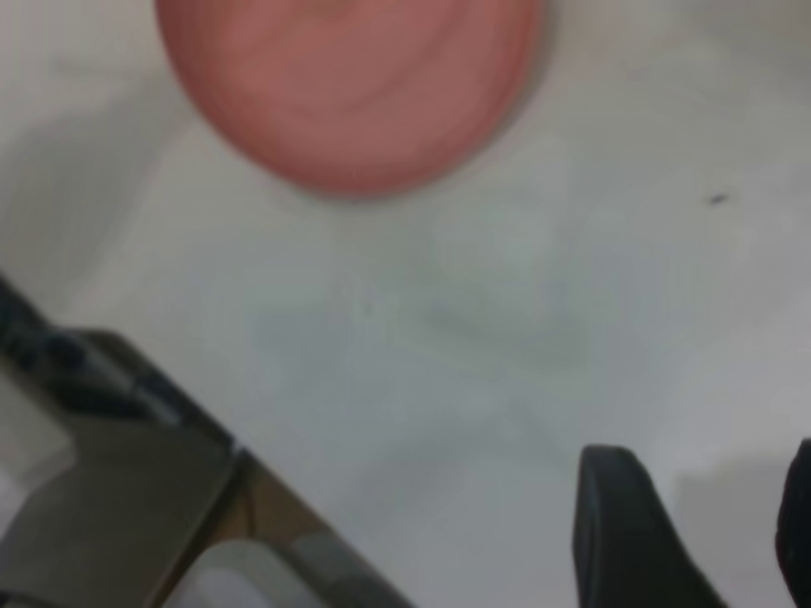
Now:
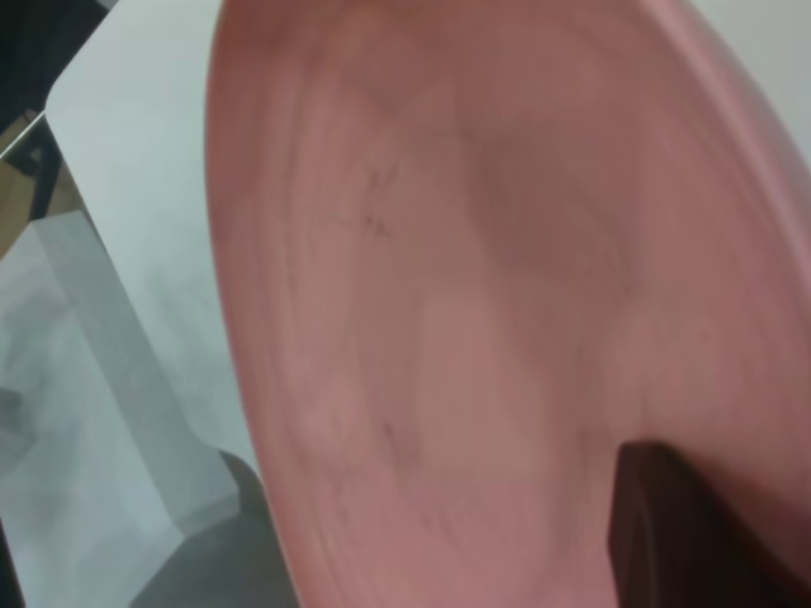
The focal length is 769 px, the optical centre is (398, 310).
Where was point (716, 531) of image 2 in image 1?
on the gripper
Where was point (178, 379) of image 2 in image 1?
[30, 278]
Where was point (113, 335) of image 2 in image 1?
out of view
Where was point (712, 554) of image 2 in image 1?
on the gripper
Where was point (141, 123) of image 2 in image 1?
out of view
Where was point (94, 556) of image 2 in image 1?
out of view
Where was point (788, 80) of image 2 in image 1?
out of view
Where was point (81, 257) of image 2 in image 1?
out of view
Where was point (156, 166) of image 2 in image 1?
out of view
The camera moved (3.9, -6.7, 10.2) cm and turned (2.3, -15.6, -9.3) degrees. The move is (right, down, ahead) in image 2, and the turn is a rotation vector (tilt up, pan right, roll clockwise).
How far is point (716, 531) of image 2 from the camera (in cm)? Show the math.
In image 1: it moves with the camera, so can't triangulate
Depth by eye ≈ 9.7 cm
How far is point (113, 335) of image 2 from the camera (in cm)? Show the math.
In image 1: out of view, so can't triangulate
Depth by eye ≈ 85.8 cm
